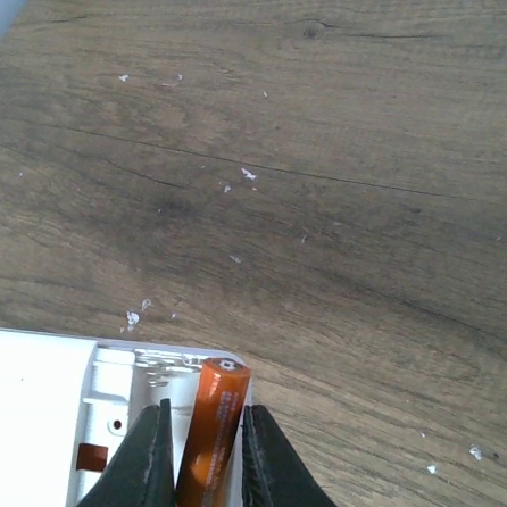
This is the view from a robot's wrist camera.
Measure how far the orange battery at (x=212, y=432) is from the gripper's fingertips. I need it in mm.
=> The gap between the jaw tips and the orange battery at (x=212, y=432) is about 9 mm.
